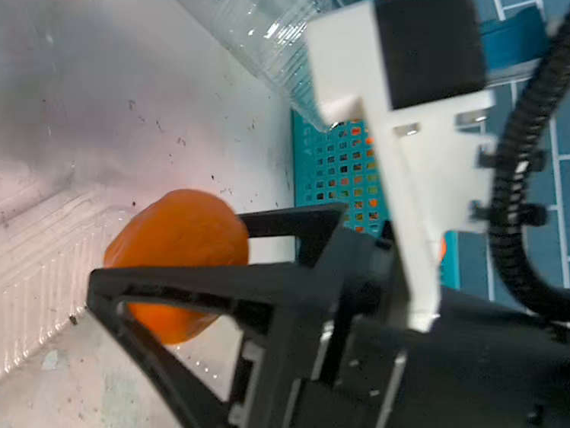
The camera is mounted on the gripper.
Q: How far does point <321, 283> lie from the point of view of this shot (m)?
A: 0.148 meters.
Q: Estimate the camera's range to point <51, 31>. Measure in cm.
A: 26.8 centimeters.
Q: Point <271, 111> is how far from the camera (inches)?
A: 19.6 inches.
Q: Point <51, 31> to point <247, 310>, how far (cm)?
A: 20.8 centimeters.
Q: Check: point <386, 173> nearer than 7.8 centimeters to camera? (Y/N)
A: N.
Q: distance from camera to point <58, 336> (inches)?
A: 10.6 inches.
